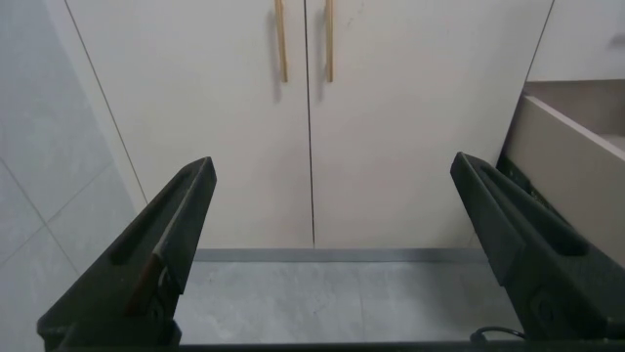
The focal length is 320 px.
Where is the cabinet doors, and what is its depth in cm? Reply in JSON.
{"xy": [392, 116], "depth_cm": 61.4}
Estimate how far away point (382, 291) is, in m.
0.853
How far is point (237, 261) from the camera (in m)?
0.917
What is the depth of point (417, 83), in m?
0.575
